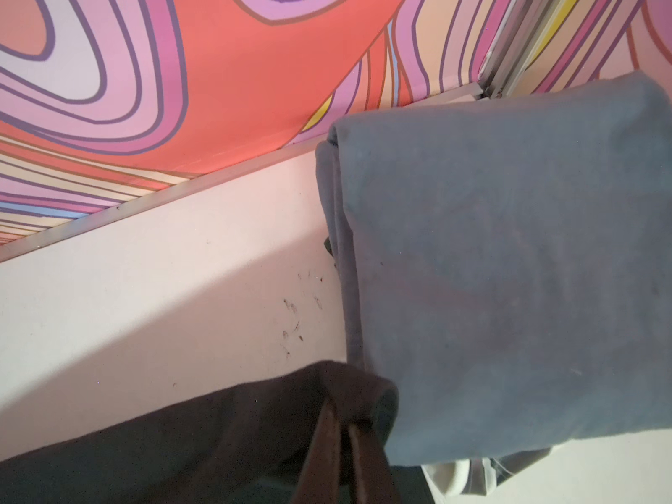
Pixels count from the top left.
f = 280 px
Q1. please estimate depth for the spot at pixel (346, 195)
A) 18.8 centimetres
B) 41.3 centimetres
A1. A)

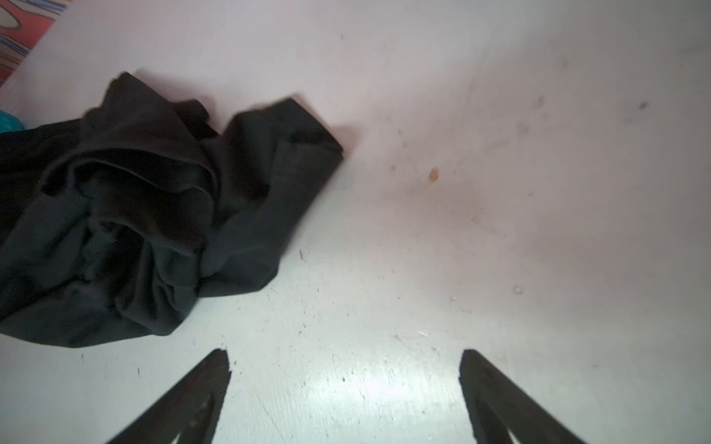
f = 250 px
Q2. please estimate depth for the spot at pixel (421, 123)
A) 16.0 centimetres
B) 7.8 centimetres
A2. A)

